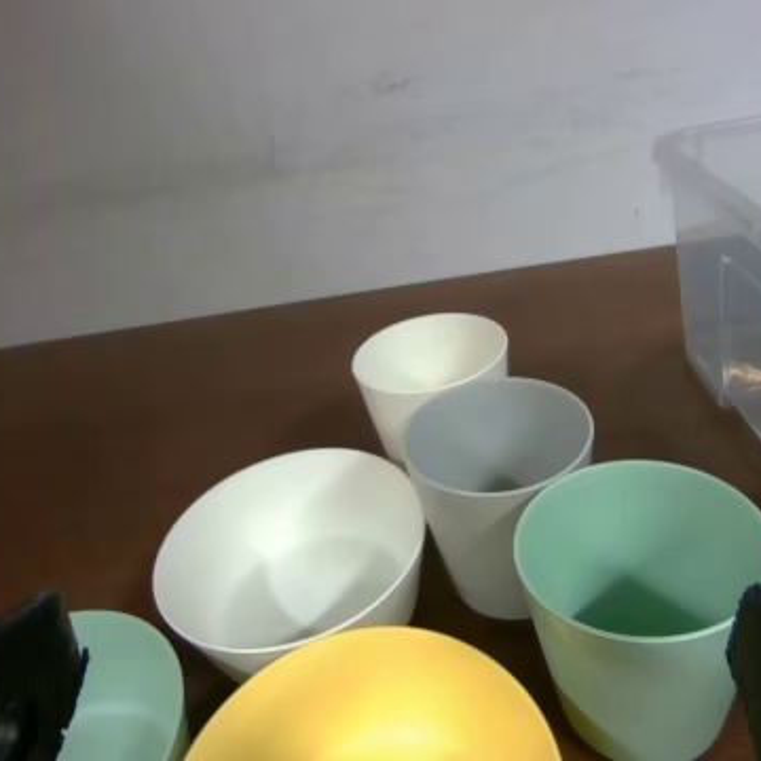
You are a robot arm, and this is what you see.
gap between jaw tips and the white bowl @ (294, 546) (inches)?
10.7 in

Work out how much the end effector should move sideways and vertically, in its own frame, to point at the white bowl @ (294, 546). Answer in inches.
2.4 in left, then 6.3 in down

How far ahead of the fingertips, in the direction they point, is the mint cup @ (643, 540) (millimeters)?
132 mm

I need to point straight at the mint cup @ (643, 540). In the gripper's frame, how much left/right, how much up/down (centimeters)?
8.6 cm right, then 9.2 cm down

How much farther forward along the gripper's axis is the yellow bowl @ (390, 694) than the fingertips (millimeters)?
100 mm

